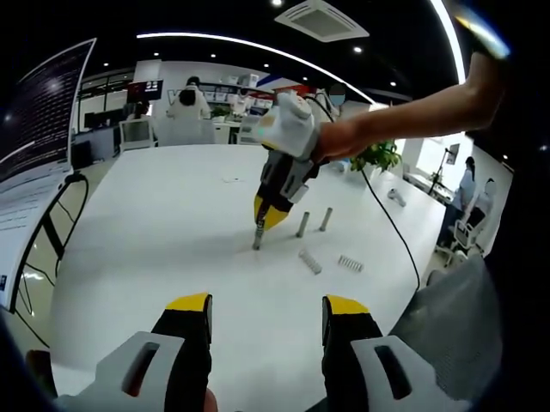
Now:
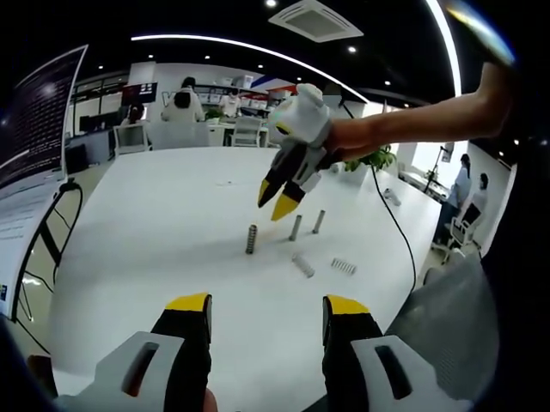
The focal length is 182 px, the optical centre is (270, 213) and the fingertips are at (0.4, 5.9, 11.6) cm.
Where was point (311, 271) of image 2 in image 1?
[318, 268]
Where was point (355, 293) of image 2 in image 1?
[358, 292]
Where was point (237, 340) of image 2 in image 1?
[240, 337]
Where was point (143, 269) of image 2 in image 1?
[146, 264]
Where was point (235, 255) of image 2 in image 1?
[241, 251]
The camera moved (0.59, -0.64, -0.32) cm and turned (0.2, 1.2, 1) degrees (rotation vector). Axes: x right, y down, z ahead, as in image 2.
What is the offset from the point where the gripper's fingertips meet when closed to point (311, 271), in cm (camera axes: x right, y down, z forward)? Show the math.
In image 1: (318, 268)
Lens distortion: small
With the camera's turn undone = (318, 268) rotated by (-0.2, -1.2, -1) degrees = (315, 268)
Shift in x = 315 - 311 = 4 px, too small to triangulate
Estimated depth ~ 30.7 cm
Right of the camera ~ 7.3 cm
Down from the camera ~ 10.3 cm
Offset = (right, down, depth) - fingertips = (7.3, 10.3, 30.7) - (0.4, 5.9, 11.6) = (6.9, 4.4, 19.1) cm
Between the fingers? no
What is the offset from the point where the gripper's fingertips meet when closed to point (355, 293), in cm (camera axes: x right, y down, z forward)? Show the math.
In image 1: (358, 292)
Lens distortion: too large to triangulate
Estimated depth ~ 27.6 cm
Right of the camera ~ 15.1 cm
Down from the camera ~ 14.2 cm
Offset = (right, down, depth) - fingertips = (15.1, 14.2, 27.6) - (0.4, 5.9, 11.6) = (14.7, 8.3, 16.0) cm
Between the fingers? no
